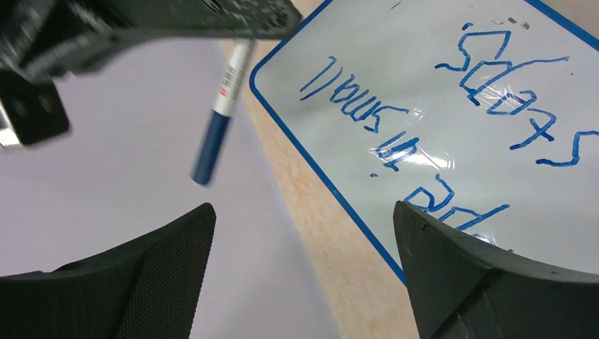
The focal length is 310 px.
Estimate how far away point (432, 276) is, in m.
0.10
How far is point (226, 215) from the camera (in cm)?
69.6
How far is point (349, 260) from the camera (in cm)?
61.9
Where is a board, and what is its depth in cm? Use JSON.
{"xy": [427, 95], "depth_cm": 23.9}
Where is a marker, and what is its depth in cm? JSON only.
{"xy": [223, 109], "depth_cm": 15.5}
